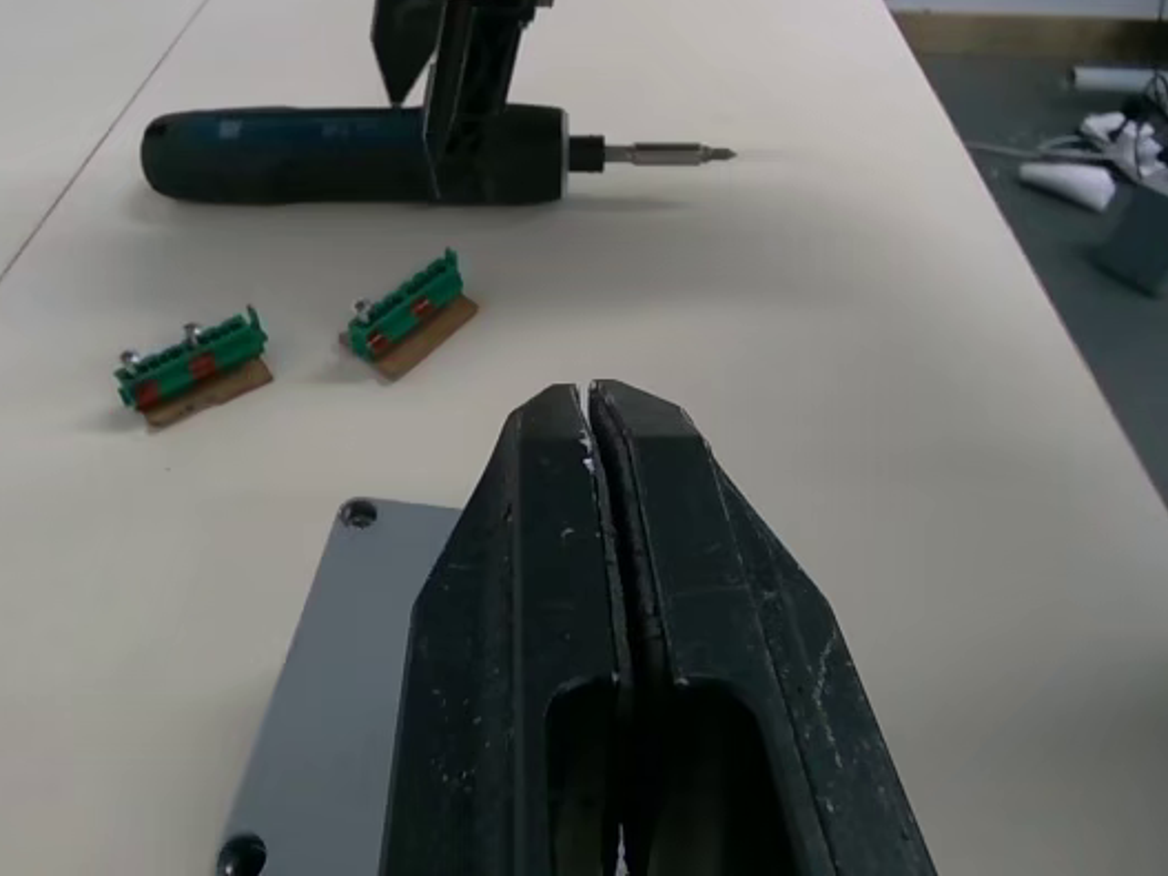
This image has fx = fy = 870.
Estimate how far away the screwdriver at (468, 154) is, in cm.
36.2
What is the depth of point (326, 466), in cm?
26.6
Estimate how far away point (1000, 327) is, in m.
0.30
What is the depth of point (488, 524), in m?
0.07
